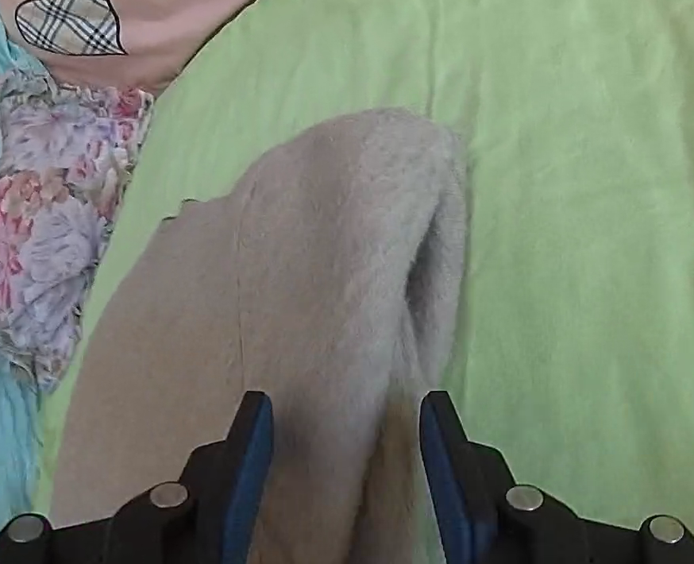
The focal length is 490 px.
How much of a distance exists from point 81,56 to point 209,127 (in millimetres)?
326

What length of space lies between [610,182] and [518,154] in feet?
0.136

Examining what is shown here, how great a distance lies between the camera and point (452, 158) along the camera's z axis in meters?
0.183

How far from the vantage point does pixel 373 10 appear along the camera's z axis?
0.284m

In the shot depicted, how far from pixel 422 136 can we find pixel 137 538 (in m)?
0.154

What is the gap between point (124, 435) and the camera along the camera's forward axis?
188 mm

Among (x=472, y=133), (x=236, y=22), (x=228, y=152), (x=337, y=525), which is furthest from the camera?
(x=236, y=22)

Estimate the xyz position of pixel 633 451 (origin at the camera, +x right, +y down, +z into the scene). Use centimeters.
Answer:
(7.8, 4.6, 11.1)

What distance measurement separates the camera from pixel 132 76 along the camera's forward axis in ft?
1.912

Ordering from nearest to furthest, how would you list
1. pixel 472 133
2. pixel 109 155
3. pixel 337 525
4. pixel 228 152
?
pixel 337 525 → pixel 472 133 → pixel 228 152 → pixel 109 155

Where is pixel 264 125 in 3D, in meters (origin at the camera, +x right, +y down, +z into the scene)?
(-0.061, -0.114, 0.344)

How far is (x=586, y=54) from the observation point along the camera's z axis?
173 mm

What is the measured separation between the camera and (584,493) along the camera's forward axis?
0.116m

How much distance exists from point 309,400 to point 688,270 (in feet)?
0.383

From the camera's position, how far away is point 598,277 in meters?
0.140

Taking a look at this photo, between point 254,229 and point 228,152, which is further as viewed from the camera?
point 228,152

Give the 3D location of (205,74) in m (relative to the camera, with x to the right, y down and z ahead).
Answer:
(-0.151, -0.221, 0.474)

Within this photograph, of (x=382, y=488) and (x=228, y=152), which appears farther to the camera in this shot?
(x=228, y=152)

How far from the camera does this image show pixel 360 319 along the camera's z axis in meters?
0.132

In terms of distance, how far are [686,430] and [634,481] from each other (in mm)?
20

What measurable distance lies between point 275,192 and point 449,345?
3.69 inches

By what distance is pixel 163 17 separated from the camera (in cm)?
48.8
